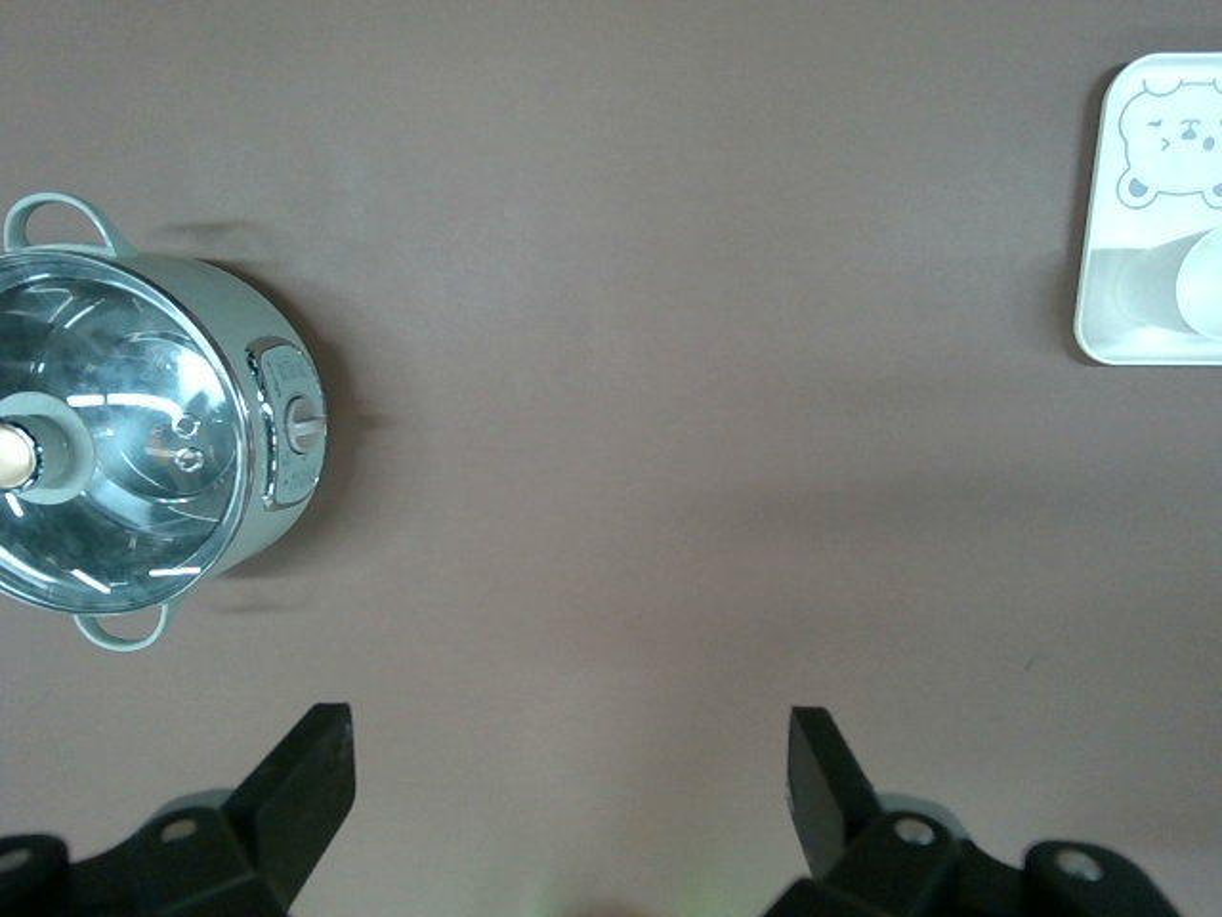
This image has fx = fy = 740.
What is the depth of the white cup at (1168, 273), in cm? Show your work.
Physical span ≈ 5.8 cm
Endpoints: (1168, 243), (1168, 327)
Span in pixels = 327 - 243 = 84 px
Distance = focal length · physical span / span in pixels = 740 · 5.8 / 84 = 51.1 cm
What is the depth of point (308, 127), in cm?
56.5
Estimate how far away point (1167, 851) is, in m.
0.659
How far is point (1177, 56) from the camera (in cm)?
52.5
